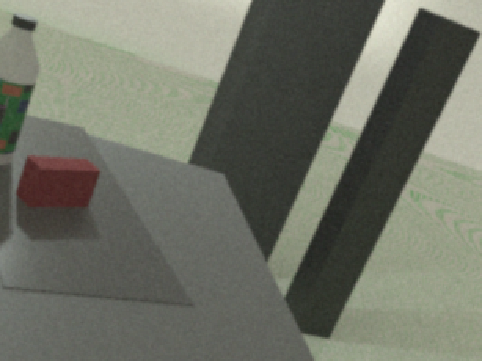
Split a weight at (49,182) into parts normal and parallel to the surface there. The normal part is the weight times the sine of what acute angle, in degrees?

0 deg

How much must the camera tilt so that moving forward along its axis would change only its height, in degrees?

72 deg

